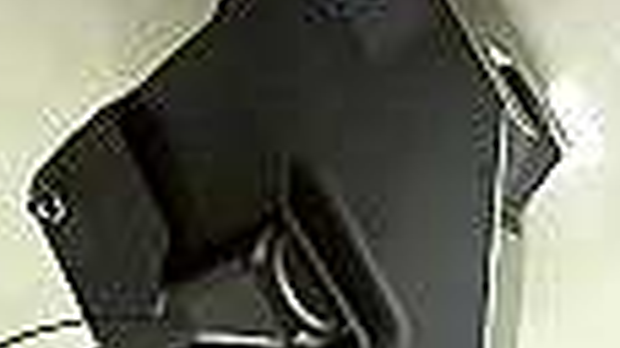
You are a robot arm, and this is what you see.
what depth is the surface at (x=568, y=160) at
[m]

0.671 m

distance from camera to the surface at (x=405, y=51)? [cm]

45.3 cm

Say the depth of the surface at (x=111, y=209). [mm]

681 mm

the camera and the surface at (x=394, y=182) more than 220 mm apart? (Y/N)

Y

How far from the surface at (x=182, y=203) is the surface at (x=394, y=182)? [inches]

12.2 in

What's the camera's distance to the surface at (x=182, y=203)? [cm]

65.7 cm

